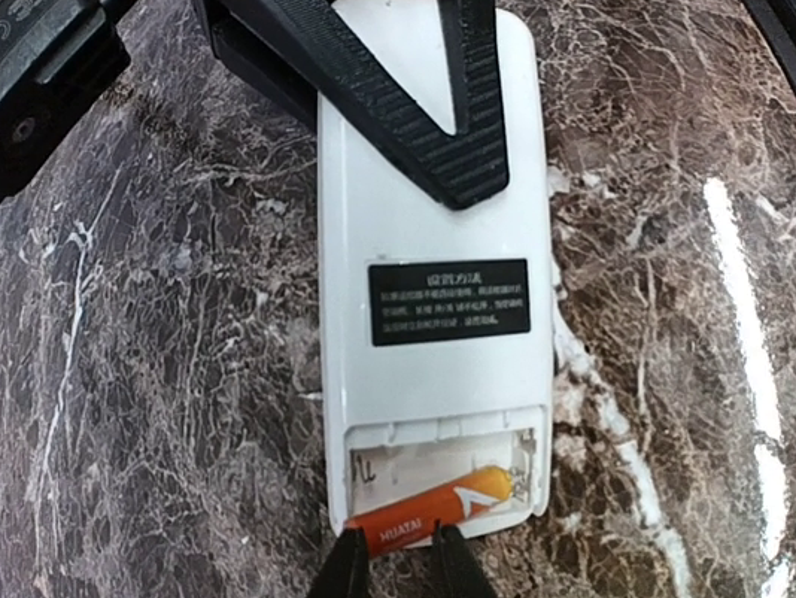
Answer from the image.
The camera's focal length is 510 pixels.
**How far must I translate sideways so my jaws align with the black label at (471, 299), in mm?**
Right: 15 mm

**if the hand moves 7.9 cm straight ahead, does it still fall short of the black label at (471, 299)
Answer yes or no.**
No

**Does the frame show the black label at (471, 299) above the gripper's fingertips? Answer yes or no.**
Yes

